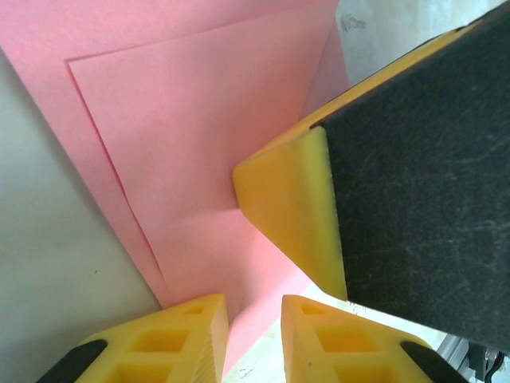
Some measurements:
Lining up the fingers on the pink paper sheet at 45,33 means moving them 3.9 cm left and 7.3 cm up.
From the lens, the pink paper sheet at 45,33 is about 5.8 cm away.
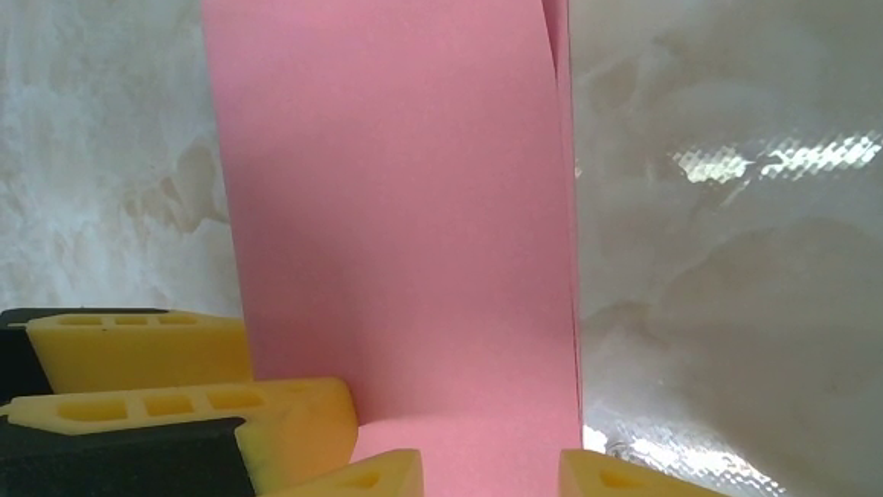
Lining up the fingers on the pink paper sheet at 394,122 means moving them 2.1 cm left and 4.1 cm up.
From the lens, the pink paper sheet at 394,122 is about 12.9 cm away.
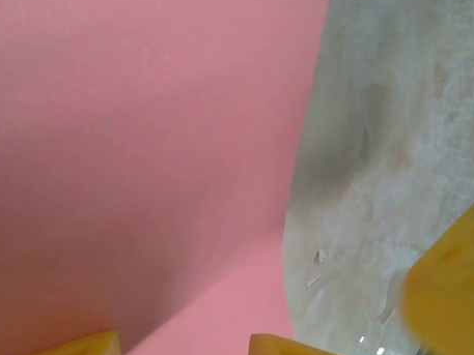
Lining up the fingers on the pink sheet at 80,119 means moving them 2.1 cm left and 5.1 cm up.
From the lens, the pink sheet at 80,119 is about 8.3 cm away.
